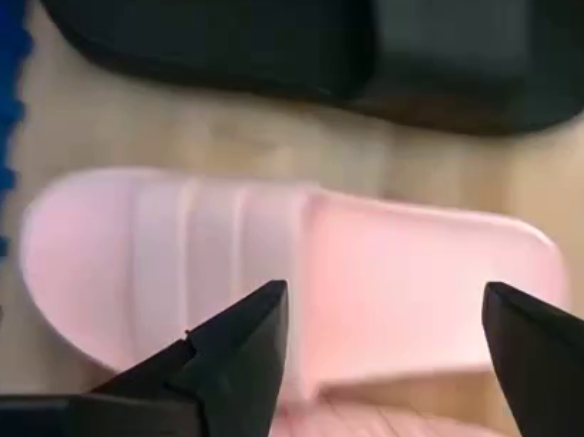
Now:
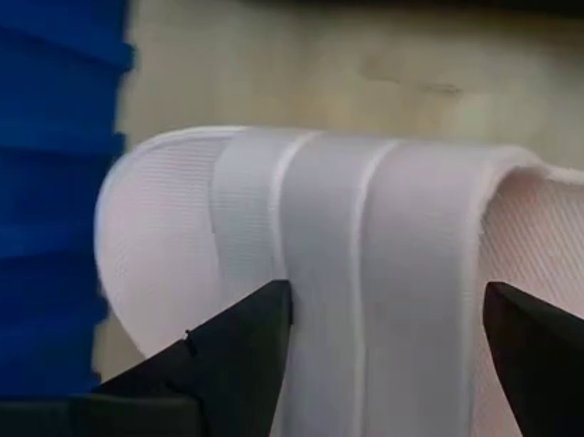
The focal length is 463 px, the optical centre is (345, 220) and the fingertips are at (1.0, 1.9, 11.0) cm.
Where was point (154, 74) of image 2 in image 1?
[43, 125]
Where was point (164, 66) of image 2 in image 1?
[53, 120]
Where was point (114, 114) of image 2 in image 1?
[4, 154]
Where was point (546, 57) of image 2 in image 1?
[320, 128]
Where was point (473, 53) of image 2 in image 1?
[280, 124]
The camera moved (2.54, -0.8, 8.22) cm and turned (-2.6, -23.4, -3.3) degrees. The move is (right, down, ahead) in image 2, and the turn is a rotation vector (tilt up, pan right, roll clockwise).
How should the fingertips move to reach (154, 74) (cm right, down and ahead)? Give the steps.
In image 1: (43, 125)
Lens distortion: small
With the camera's turn undone = (43, 125) rotated by (2.6, 23.4, 3.3) degrees = (269, 109)
Disparity in x = 269 - 154 = 115 px
Pixels from centre = 269 - 345 = -76 px
Depth = (focal length * move right - pixels from centre * move ahead) / disparity = (463 * 2.54 - (-76) * 8.22) / 115 = (1176.02 - (-624.72)) / 115 = 1800.74 / 115 = 15.7 cm
Right of the camera = (x - centre x) * depth / focal length = (154 - 345) * 15.7 / 463 = -6.5 cm
Down from the camera = (y - centre y) * depth / focal length = (74 - 220) * 15.7 / 463 = -5.0 cm
Offset = (right, down, depth) - fingertips = (-6.5, -5.0, 15.7) - (1.0, 1.9, 11.0) = (-7.5, -6.9, 4.7) cm
If I closed now, would that point be between the fingertips? no
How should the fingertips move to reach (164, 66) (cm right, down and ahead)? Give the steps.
In image 1: (53, 120)
Lens distortion: small
With the camera's turn undone = (53, 120) rotated by (2.6, 23.4, 3.3) degrees = (277, 104)
Disparity in x = 277 - 164 = 113 px
Pixels from centre = 277 - 345 = -68 px
Depth = (focal length * move right - pixels from centre * move ahead) / disparity = (463 * 2.54 - (-68) * 8.22) / 113 = (1176.02 - (-558.96)) / 113 = 1734.98 / 113 = 15.4 cm
Right of the camera = (x - centre x) * depth / focal length = (164 - 345) * 15.4 / 463 = -6.0 cm
Down from the camera = (y - centre y) * depth / focal length = (66 - 220) * 15.4 / 463 = -5.1 cm
Offset = (right, down, depth) - fingertips = (-6.0, -5.1, 15.4) - (1.0, 1.9, 11.0) = (-7.0, -7.0, 4.4) cm
If I closed now, would that point be between the fingertips? no
